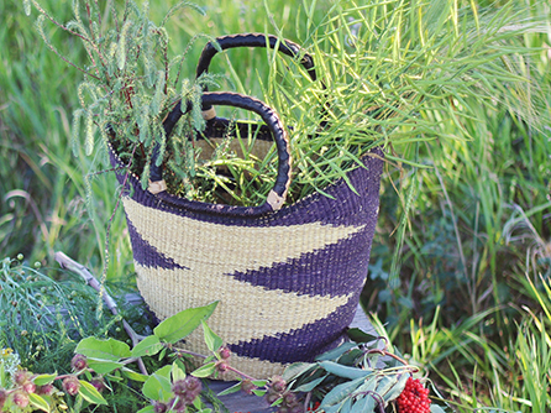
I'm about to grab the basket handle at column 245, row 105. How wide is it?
Maybe 14.0cm.
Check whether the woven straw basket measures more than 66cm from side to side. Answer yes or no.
No
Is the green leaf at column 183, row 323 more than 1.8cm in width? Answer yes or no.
Yes
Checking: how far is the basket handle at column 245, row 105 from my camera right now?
It's 106.8cm away.
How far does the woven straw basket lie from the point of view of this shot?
I'd say 111.4cm.
